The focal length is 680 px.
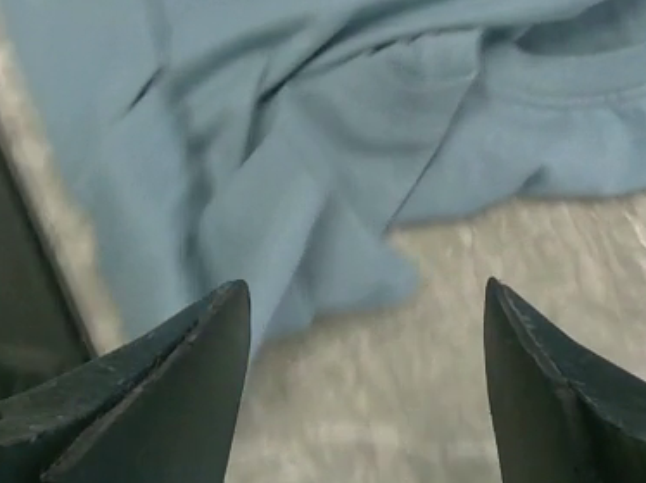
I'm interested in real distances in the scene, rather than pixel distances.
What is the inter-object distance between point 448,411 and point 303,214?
0.451ft

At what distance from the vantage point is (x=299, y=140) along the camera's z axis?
0.336 m

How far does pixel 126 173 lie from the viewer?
1.092 feet

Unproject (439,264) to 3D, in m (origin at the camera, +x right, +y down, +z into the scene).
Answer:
(0.060, 0.012, 0.346)

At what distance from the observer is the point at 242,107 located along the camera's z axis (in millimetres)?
332

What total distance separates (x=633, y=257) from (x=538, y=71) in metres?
0.113

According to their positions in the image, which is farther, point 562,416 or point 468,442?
point 468,442

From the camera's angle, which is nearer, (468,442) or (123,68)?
(123,68)

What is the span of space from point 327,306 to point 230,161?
8.5 cm

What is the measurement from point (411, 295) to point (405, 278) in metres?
0.012

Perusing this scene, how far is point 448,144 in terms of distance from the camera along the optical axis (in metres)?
0.341

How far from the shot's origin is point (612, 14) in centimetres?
33.9

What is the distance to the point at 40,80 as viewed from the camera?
0.327m

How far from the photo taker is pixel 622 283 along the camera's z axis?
0.353 metres

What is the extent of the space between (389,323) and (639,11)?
211mm

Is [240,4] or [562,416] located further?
[240,4]

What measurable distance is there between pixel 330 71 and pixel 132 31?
0.314ft

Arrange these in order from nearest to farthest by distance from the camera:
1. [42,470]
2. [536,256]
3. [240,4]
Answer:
[42,470]
[240,4]
[536,256]

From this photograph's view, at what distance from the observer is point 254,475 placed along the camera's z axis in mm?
352

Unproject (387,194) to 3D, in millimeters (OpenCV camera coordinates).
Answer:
(33, -24, 341)

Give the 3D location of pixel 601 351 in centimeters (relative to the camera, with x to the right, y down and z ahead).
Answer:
(15.1, 6.0, 35.7)

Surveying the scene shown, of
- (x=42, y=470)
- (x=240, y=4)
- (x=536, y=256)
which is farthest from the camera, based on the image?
(x=536, y=256)

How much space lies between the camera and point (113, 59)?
32.7 cm
